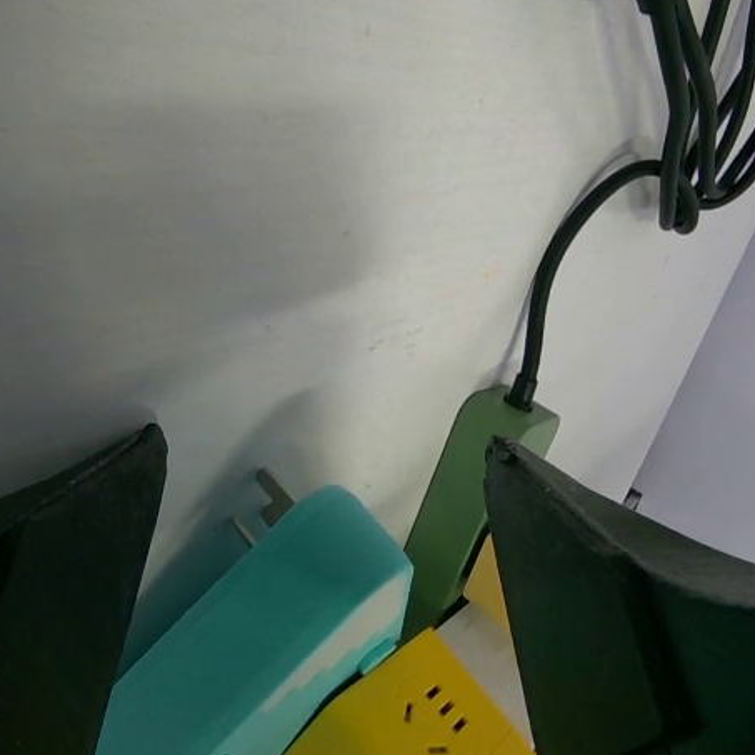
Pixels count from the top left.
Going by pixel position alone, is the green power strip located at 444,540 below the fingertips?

yes

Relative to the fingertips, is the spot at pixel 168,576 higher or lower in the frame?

lower

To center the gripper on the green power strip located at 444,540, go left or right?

right

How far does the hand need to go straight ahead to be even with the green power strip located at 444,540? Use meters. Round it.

around 0.04m

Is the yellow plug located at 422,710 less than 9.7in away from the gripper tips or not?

yes

